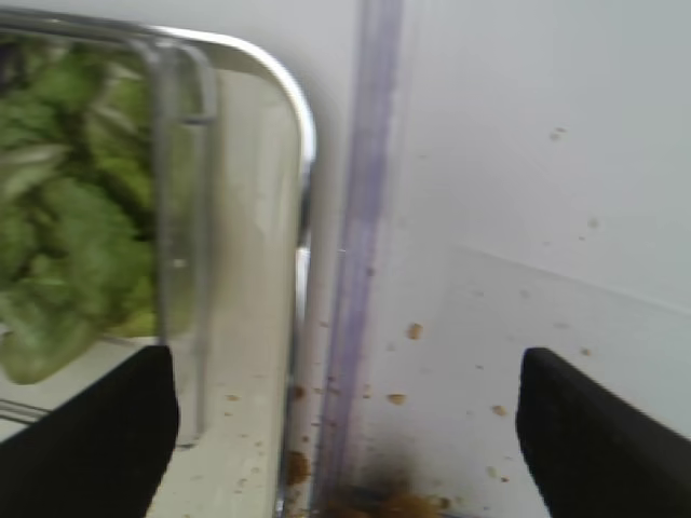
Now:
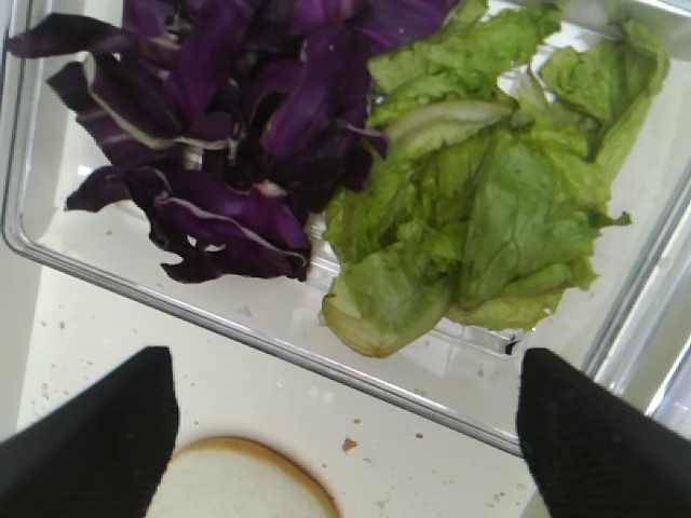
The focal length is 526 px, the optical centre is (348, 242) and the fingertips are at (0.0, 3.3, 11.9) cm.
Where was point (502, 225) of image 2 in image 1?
[79, 251]
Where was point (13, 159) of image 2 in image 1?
out of view
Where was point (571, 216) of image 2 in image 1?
[126, 233]
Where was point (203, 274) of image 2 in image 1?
out of view
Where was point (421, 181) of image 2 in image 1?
[36, 219]
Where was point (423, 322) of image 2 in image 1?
[69, 343]
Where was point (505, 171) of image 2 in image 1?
[67, 202]
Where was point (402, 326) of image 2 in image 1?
[46, 351]
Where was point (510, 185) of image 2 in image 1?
[75, 214]
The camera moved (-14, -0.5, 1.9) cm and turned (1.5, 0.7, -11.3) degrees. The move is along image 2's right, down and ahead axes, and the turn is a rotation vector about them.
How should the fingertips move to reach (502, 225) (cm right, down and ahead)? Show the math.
Same point in image 1: (79, 251)
Lens distortion: small
With the camera's turn undone = (79, 251) rotated by (-1.5, -0.7, 11.3) degrees = (73, 211)
Parallax in x = 73 - 502 = -429 px
Pixels from centre = 73 - 348 = -275 px
Depth = (focal length * move right - pixels from centre * move ahead) / parallax = (526 * (-14) - (-275) * 1.9) / (-429) = (-7364 - (-522.5)) / (-429) = -6841.5 / (-429) = 15.9 cm
Right of the camera = (x - centre x) * depth / focal length = (502 - 348) * 15.9 / 526 = 4.7 cm
Down from the camera = (y - centre y) * depth / focal length = (225 - 242) * 15.9 / 526 = -0.5 cm
From the fingertips = (right, down, depth) - fingertips = (4.7, -0.5, 15.9) - (0.0, 3.3, 11.9) = (4.7, -3.8, 4.0) cm
Between the fingers? no
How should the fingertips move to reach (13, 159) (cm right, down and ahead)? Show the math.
Same point in image 1: out of view, so can't triangulate
Depth: about 20.6 cm
Right of the camera = (x - centre x) * depth / focal length = (13 - 348) * 20.6 / 526 = -13.1 cm
Down from the camera = (y - centre y) * depth / focal length = (159 - 242) * 20.6 / 526 = -3.3 cm
From the fingertips = (right, down, depth) - fingertips = (-13.1, -3.3, 20.6) - (0.0, 3.3, 11.9) = (-13.1, -6.6, 8.7) cm
Between the fingers? no
